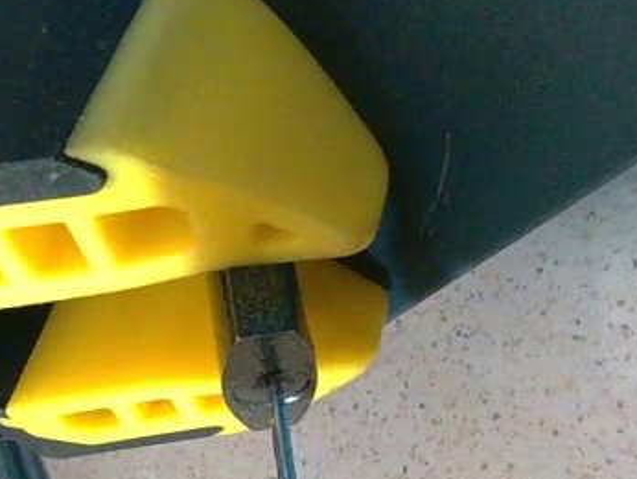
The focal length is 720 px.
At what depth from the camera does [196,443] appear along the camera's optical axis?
1.256 ft

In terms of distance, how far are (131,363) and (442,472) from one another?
185mm

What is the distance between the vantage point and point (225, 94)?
0.082m

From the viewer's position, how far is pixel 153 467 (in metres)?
0.403

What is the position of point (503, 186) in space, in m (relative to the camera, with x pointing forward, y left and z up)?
(0.088, -0.022, 0.006)

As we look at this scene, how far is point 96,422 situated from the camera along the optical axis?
0.120m

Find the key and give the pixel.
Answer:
(288,470)

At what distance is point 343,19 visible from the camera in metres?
0.092

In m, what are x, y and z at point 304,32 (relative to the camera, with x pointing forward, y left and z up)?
(0.097, 0.002, 0.027)

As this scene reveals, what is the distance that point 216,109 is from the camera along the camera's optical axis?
8.1 centimetres

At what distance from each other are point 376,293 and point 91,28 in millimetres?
58

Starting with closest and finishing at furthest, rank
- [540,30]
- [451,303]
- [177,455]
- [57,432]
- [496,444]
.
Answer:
[540,30]
[57,432]
[496,444]
[451,303]
[177,455]

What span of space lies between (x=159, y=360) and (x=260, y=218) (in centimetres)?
3.9

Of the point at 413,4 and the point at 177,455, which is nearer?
the point at 413,4

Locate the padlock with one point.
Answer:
(260, 343)

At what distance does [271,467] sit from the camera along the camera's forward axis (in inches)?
13.09

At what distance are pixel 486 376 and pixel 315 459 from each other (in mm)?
91

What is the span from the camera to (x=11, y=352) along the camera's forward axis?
0.377 ft

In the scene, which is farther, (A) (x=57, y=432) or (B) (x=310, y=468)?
(B) (x=310, y=468)
